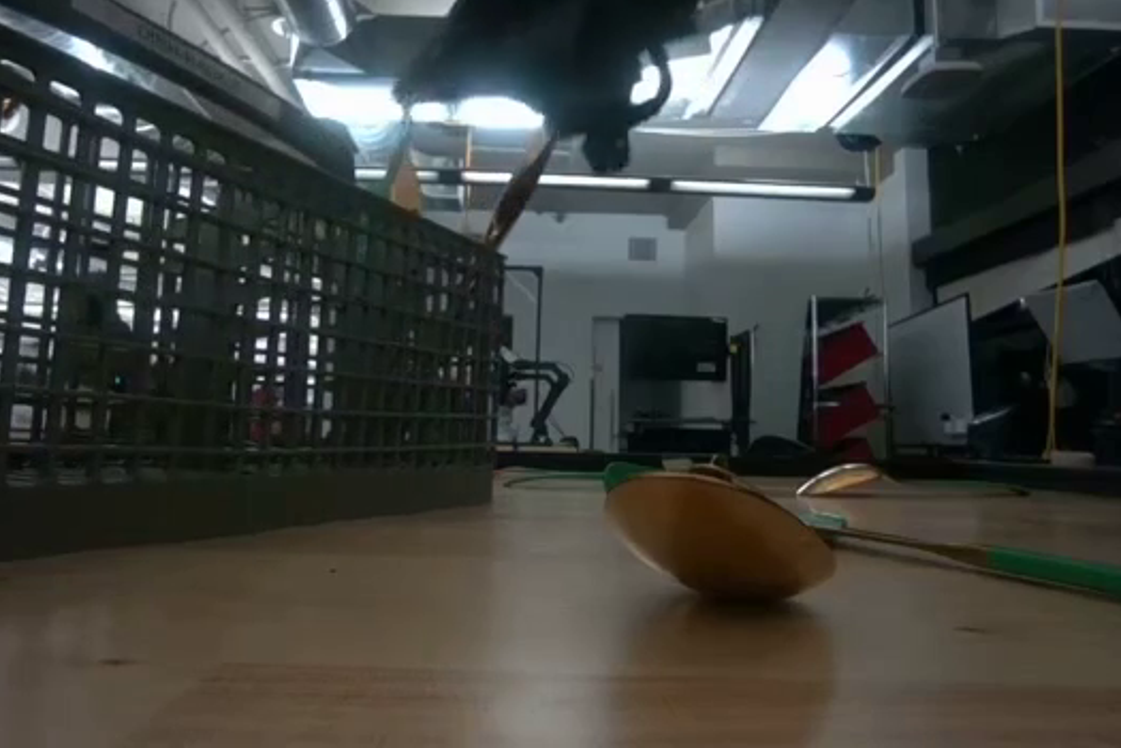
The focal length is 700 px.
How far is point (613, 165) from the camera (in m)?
0.388
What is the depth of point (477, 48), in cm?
34.5
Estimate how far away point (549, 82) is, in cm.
29.2
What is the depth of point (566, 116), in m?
0.307
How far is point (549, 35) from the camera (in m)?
0.285
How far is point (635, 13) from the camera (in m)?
0.318
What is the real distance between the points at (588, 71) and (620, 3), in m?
0.048
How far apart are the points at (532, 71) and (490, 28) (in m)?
0.058
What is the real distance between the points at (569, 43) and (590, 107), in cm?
2.9
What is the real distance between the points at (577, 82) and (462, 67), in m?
0.112
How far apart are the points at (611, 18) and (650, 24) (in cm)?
2.9
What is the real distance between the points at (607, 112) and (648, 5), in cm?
6.1
